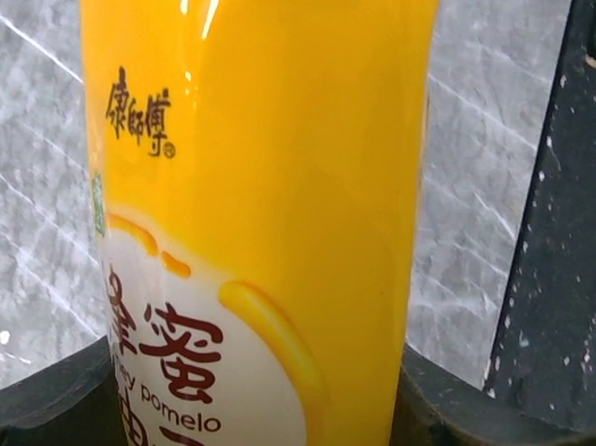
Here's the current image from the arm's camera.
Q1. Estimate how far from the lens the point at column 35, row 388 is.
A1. 8.5 centimeters

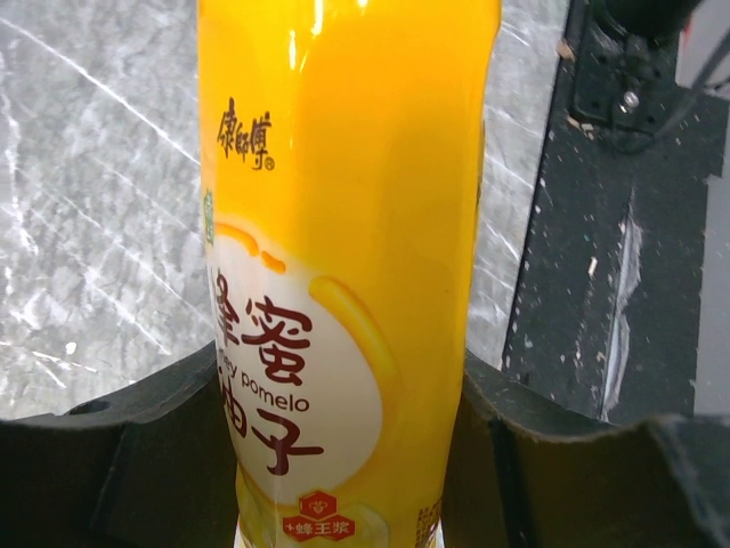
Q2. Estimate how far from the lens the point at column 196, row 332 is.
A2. 27.2 centimeters

